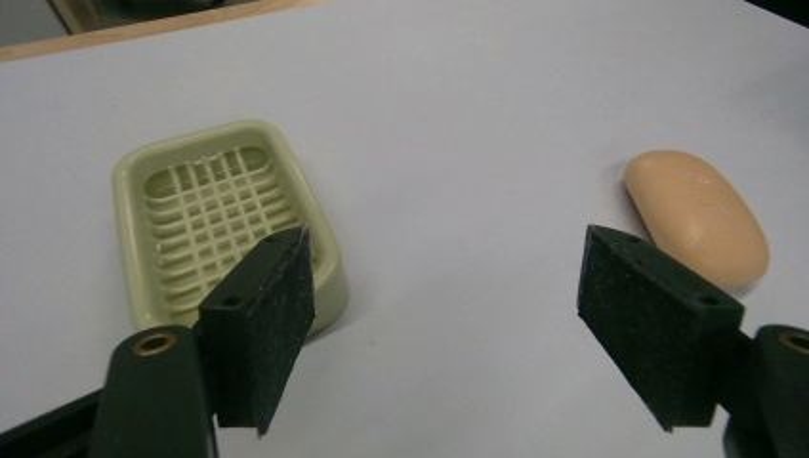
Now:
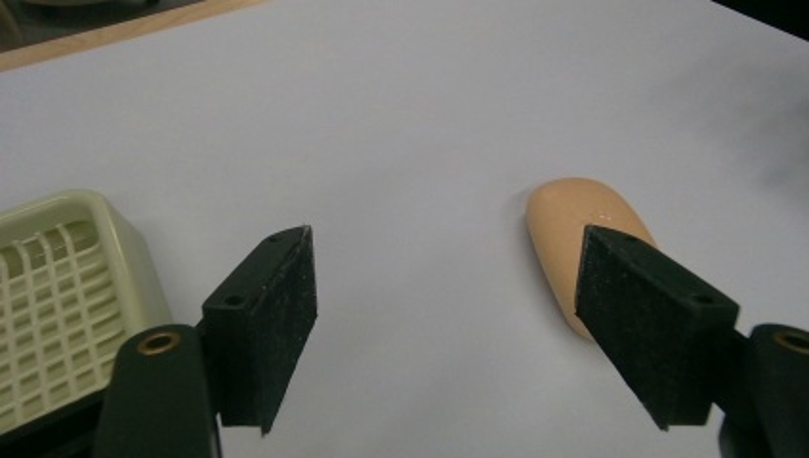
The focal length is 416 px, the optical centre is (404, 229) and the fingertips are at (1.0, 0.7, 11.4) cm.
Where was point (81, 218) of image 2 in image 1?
[254, 144]
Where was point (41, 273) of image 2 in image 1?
[223, 184]
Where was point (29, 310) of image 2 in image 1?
[219, 210]
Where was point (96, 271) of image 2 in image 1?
[268, 186]
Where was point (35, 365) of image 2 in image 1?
[231, 250]
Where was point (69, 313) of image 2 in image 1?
[251, 215]
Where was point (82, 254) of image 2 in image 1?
[254, 173]
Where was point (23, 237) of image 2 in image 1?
[209, 155]
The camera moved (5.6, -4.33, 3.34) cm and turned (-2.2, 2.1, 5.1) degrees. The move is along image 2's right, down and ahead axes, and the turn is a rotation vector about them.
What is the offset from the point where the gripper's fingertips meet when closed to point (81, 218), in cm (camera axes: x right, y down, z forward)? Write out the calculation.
Same point in image 1: (254, 144)
Lens distortion: small
With the camera's turn undone = (254, 144) rotated by (2.2, -2.1, -5.1) degrees = (227, 141)
Shift in x = 227 - 81 = 146 px
Pixels from centre = 227 - 404 = -177 px
Depth = (focal length · move right - pixels from centre · move ahead) / shift = (416 · 5.6 - (-177) · 3.34) / 146 = (2329.6 - (-591.18)) / 146 = 2920.78 / 146 = 20.0 cm
Right of the camera ≈ -15.8 cm
Down from the camera ≈ -0.5 cm
From the fingertips = (right, down, depth) - fingertips = (-15.8, -0.5, 20.0) - (1.0, 0.7, 11.4) = (-16.8, -1.2, 8.6) cm
Between the fingers? no
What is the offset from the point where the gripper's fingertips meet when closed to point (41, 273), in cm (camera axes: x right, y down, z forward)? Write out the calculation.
Same point in image 1: (223, 184)
Lens distortion: small
With the camera's turn undone = (223, 184) rotated by (2.2, -2.1, -5.1) degrees = (200, 184)
Shift in x = 200 - 41 = 159 px
Pixels from centre = 200 - 404 = -204 px
Depth = (focal length · move right - pixels from centre · move ahead) / shift = (416 · 5.6 - (-204) · 3.34) / 159 = (2329.6 - (-681.36)) / 159 = 3010.96 / 159 = 18.9 cm
Right of the camera ≈ -16.7 cm
Down from the camera ≈ 2.0 cm
From the fingertips = (right, down, depth) - fingertips = (-16.7, 2.0, 18.9) - (1.0, 0.7, 11.4) = (-17.7, 1.3, 7.5) cm
Between the fingers? no
